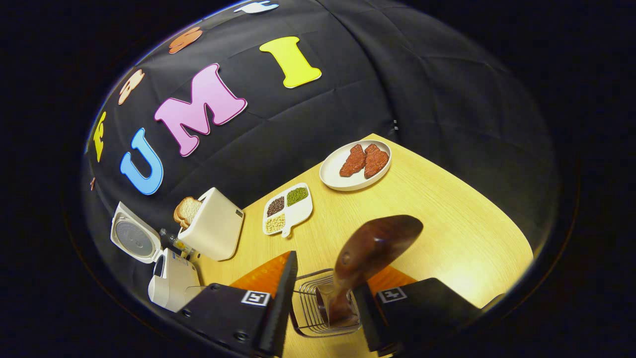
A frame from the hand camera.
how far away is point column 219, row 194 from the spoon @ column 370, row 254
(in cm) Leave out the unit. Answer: 52.0
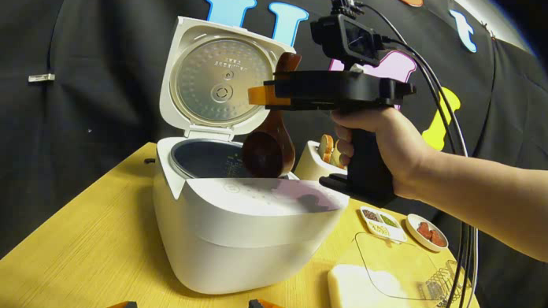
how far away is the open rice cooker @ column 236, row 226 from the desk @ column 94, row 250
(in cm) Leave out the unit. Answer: 24.5
